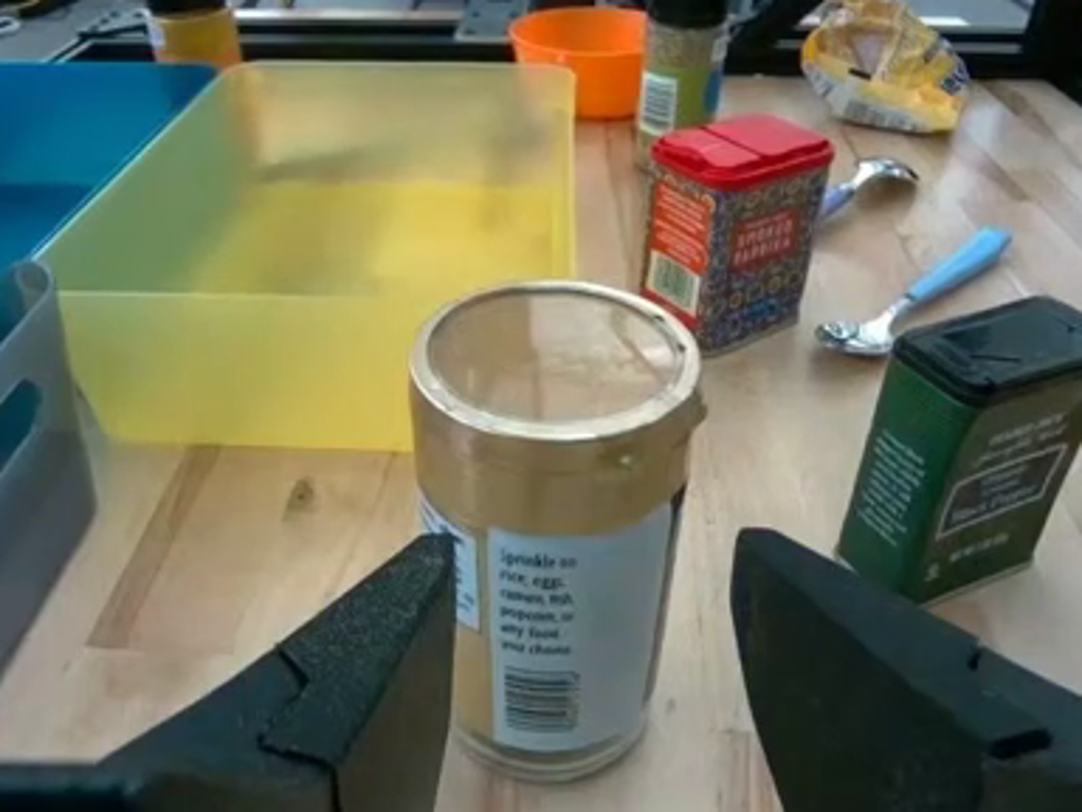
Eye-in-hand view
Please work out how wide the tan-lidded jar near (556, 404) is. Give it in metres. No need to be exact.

0.05 metres

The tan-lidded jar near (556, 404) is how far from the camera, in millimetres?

173 millimetres

